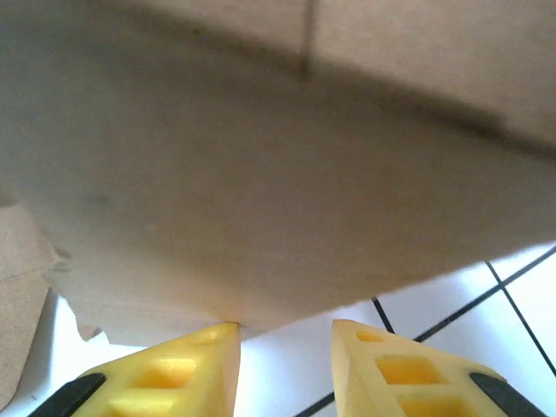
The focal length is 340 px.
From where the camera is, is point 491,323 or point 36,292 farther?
point 491,323

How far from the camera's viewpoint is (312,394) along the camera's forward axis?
0.527 ft

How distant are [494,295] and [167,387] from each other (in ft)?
0.743

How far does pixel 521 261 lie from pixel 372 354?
0.238 meters

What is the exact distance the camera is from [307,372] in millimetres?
164

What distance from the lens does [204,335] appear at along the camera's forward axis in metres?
0.082

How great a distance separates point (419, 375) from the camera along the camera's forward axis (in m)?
0.070

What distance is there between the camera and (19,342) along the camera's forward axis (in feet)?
0.431

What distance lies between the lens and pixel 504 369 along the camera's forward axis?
8.03 inches

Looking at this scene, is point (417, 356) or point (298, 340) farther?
point (298, 340)

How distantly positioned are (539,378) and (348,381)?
21.3cm

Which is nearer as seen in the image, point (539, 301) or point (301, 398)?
point (301, 398)

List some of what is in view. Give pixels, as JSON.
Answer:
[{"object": "cardboard", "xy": [261, 191]}]

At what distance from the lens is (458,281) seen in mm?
219

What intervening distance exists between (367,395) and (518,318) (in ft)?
0.735

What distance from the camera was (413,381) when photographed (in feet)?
0.234

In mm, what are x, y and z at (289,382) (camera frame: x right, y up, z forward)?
(6, -80, 160)

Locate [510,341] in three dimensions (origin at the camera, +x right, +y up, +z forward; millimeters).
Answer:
(147, -82, 214)
